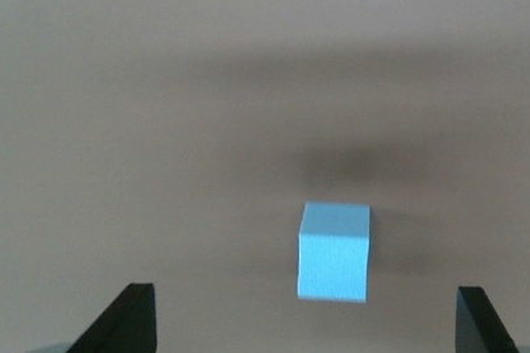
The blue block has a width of 0.057m.
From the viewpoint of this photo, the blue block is 0.420m away.
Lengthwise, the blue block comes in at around 0.083m.
